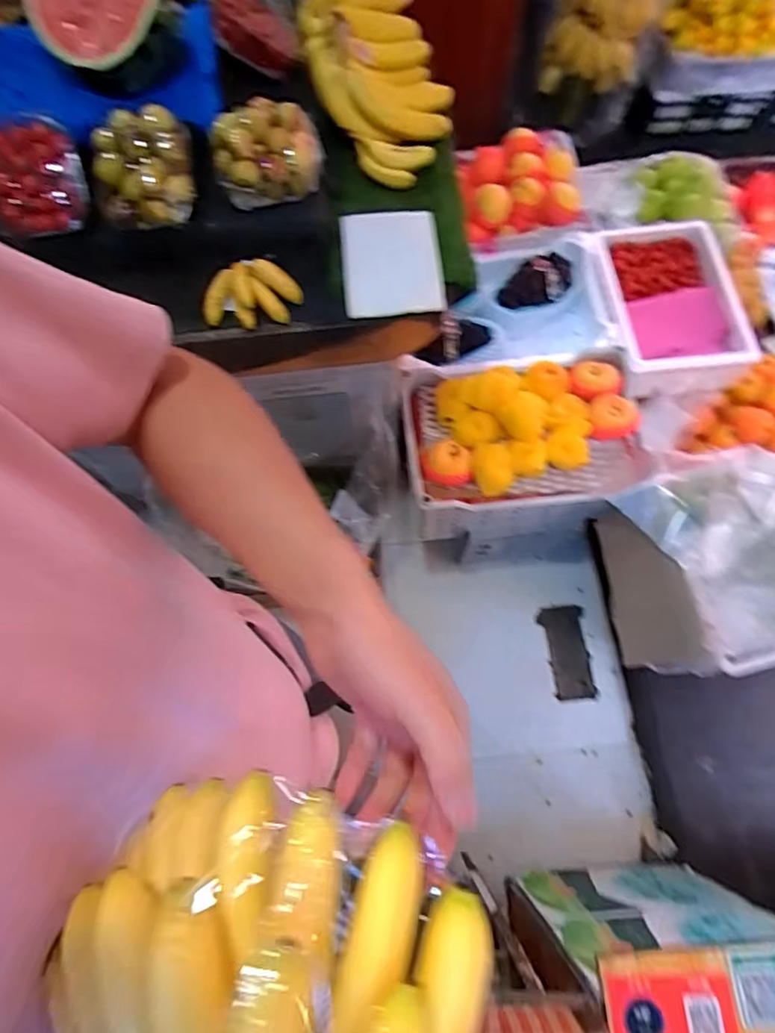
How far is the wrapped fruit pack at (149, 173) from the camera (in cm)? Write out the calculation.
Opposite edges: (146, 105), (145, 228)
Physical span ≈ 17.1 cm
Apparent span = √((146 - 145)² + (228 - 105)²) = 123 px
Focal length ≈ 540 px
Distance = focal length · physical span / apparent span = 540 · 17.1 / 123 = 75.1 cm
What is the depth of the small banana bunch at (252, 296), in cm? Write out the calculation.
Opposite edges: (204, 294), (303, 294)
Physical span ≈ 14.9 cm
Apparent span = 303 - 204 = 99 px
Distance = focal length · physical span / apparent span = 540 · 14.9 / 99 = 81.3 cm
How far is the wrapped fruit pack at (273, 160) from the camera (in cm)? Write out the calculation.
Opposite edges: (211, 153), (323, 154)
Physical span ≈ 16.1 cm
Apparent span = √((323 - 211)² + (154 - 153)²) = 112 px
Distance = focal length · physical span / apparent span = 540 · 16.1 / 112 = 77.6 cm
